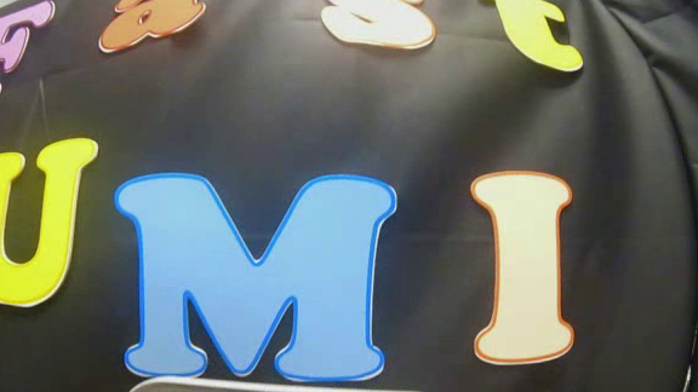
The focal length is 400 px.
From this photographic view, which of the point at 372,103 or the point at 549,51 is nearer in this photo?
the point at 372,103

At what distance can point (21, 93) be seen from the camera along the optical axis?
46.6cm

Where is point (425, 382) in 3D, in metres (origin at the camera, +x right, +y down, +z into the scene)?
(0.101, 0.248, 0.411)

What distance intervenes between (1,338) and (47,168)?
0.30 meters

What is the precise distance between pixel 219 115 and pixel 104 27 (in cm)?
33.1

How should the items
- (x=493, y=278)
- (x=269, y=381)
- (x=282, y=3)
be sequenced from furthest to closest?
1. (x=282, y=3)
2. (x=493, y=278)
3. (x=269, y=381)

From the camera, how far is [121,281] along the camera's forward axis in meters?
0.41

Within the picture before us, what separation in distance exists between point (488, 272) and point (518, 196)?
123mm

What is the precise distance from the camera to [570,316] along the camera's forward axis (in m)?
0.45

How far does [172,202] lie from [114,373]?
0.853 feet

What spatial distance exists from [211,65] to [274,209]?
0.26 metres

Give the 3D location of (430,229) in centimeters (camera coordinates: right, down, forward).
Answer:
(9.8, 4.2, 45.9)

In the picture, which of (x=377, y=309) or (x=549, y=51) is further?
(x=549, y=51)

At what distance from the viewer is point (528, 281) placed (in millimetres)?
456

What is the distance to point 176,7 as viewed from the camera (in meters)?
0.53

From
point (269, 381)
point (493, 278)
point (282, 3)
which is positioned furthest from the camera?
point (282, 3)

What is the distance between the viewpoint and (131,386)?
37.0 cm

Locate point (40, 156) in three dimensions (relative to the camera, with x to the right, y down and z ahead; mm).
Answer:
(-439, -96, 438)

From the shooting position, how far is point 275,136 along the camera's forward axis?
1.549 ft

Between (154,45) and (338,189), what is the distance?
383mm

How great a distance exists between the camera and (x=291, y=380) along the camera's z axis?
1.288ft

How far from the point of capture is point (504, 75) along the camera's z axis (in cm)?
53.6
